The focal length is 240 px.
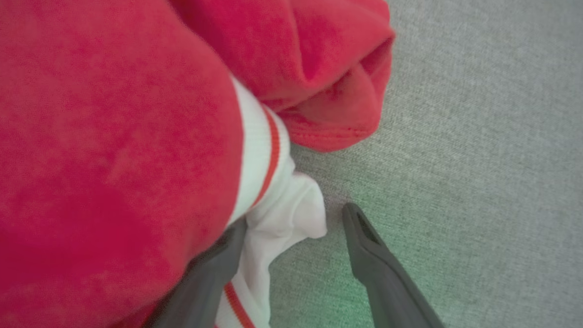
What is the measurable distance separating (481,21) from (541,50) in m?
0.039

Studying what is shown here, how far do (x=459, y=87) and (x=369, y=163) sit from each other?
0.202 ft

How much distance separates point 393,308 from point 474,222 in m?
0.080

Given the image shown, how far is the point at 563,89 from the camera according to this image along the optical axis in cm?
12.8

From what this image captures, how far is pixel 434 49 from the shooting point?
0.126m

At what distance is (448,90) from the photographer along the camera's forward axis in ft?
0.400

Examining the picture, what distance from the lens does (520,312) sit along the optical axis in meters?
0.108

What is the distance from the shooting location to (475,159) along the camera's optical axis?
11.7 centimetres

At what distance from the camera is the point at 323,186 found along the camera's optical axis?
0.359ft

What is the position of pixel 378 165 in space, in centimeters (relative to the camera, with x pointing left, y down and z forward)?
(-4.0, 0.1, 11.3)

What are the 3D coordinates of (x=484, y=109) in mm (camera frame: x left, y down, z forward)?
(-96, -27, 122)

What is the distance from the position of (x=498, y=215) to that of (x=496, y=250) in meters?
0.017

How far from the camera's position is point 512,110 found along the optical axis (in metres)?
0.123

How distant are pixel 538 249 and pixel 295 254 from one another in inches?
4.80

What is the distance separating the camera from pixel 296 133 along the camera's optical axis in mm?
93

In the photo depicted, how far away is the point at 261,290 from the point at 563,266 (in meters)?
0.153

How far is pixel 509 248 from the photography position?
0.111m

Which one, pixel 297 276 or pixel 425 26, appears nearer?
pixel 297 276

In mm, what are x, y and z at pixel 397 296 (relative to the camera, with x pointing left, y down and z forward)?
(-29, 36, 63)

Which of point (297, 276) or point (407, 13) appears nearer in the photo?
point (297, 276)
